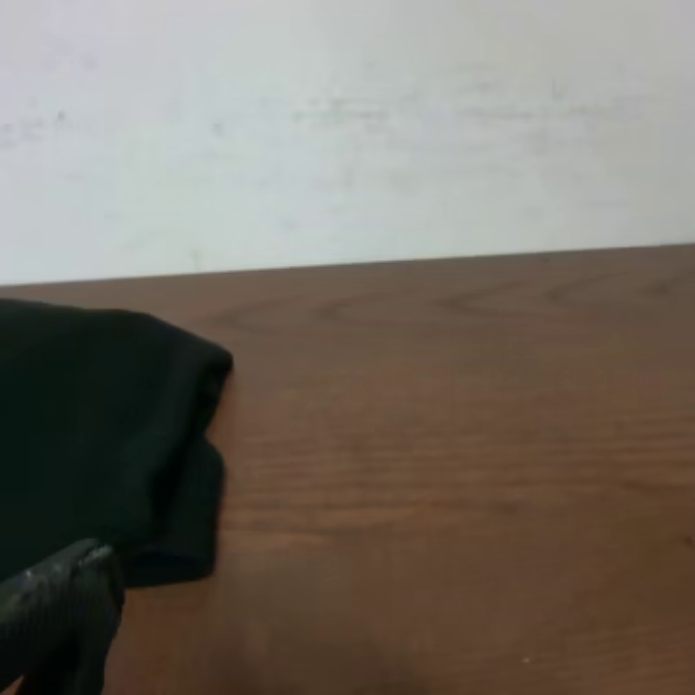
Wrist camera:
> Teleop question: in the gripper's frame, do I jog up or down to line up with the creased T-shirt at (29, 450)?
down
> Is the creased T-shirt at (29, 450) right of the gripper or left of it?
left
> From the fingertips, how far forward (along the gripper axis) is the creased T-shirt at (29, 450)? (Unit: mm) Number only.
198
